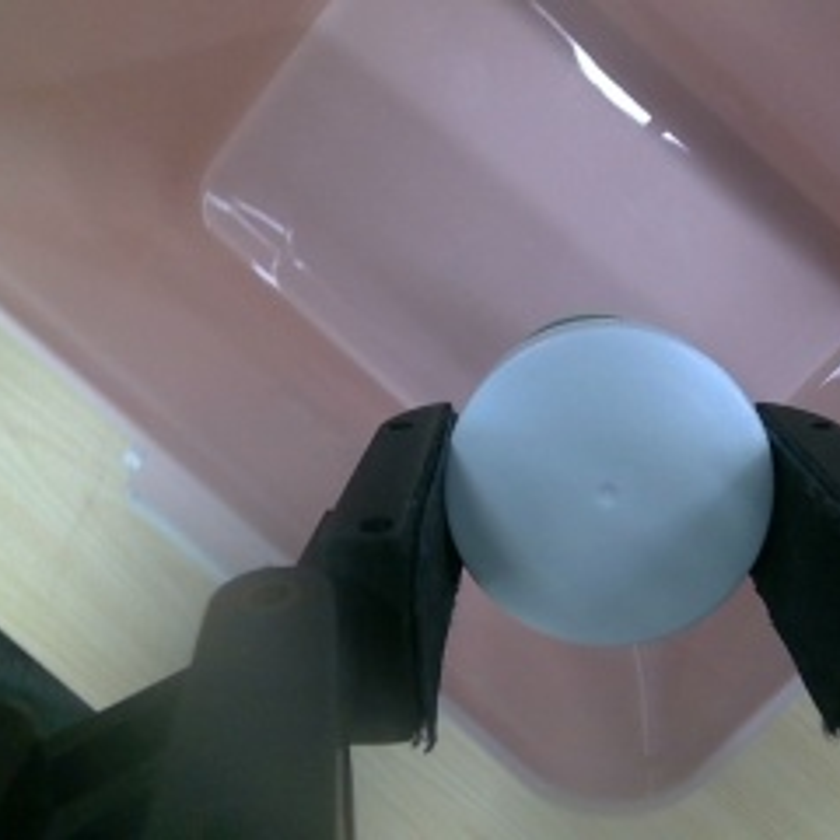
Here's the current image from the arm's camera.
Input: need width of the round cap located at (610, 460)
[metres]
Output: 0.038 m.
